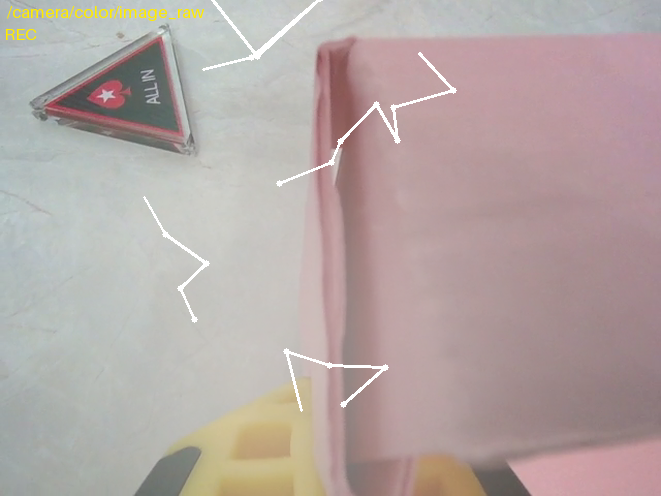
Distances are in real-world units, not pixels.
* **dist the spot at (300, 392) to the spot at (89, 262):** 10.5cm
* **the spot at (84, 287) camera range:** 14.3cm
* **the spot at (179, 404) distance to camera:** 13.0cm
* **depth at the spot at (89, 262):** 14.6cm
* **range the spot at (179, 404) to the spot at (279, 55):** 15.8cm
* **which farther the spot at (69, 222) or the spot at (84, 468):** The spot at (69, 222)
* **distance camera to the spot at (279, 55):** 19.3cm
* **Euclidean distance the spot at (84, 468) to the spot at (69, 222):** 8.6cm
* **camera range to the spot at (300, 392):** 8.4cm
